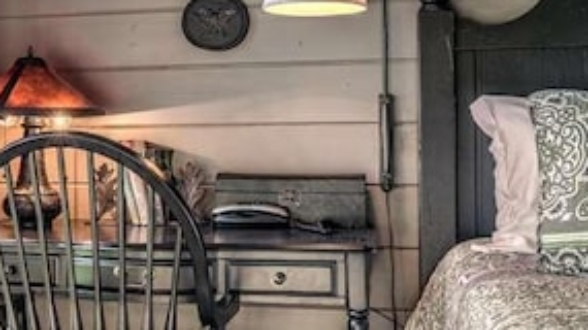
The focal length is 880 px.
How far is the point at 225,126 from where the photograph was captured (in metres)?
2.58

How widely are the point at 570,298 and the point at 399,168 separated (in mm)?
1023

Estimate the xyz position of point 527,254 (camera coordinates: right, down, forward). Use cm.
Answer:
(52, 20, 209)

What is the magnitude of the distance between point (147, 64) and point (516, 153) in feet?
3.48

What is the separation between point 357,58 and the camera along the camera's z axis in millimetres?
2558

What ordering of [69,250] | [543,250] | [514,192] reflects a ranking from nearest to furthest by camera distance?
[69,250], [543,250], [514,192]

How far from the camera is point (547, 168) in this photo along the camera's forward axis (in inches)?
78.8

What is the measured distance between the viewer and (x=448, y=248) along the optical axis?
2459 mm

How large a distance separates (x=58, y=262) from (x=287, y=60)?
0.91 metres

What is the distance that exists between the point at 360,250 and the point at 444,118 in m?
0.59

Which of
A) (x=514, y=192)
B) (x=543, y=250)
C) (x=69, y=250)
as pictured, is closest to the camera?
(x=69, y=250)

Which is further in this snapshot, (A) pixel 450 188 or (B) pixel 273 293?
(A) pixel 450 188

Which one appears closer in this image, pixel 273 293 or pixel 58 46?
pixel 273 293

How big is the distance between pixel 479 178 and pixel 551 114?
45cm

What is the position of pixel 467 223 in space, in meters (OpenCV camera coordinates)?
(0.46, 0.16, 2.49)

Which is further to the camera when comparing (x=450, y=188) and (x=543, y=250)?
(x=450, y=188)

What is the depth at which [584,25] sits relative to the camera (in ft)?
8.09

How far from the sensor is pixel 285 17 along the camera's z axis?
2574mm

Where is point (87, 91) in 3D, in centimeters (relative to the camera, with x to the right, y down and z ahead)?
(-62, -22, 262)

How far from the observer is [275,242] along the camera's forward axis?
6.87 ft

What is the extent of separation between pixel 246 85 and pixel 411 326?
0.83 meters

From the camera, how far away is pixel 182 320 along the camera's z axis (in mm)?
2630

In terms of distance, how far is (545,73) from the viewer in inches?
97.3
